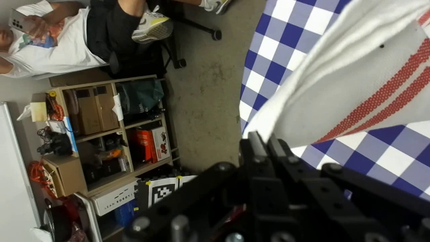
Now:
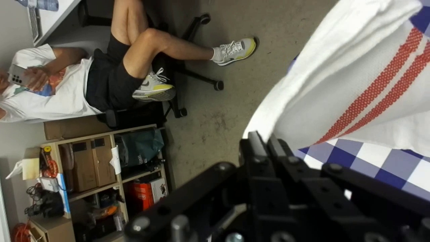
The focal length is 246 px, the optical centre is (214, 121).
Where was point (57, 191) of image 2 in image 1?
[65, 132]
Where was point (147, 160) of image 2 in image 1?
[148, 109]
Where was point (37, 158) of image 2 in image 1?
[43, 102]
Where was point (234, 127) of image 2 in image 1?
[231, 77]
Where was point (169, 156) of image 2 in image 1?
[170, 106]
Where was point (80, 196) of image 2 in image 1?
[86, 138]
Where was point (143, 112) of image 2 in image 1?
[143, 61]
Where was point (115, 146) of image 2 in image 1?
[117, 94]
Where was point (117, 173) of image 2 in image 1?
[120, 120]
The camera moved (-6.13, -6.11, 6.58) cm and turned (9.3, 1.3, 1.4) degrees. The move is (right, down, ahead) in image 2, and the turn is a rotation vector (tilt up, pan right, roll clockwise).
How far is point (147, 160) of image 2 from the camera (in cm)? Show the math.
Match in image 1: (148, 109)
Lens distortion: small
With the camera's turn undone = (148, 109) rotated by (-9.3, -1.3, -1.4) degrees = (142, 151)
Parallax in y = 151 - 160 = -9 px, too small to triangulate
Estimated depth ≈ 190.9 cm
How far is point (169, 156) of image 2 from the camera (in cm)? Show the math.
Match in image 1: (170, 106)
Lens distortion: small
With the camera's turn undone = (170, 106) rotated by (-9.3, -1.3, -1.4) degrees = (164, 147)
Parallax in y = 147 - 156 = -9 px, too small to triangulate
Estimated depth ≈ 209.1 cm
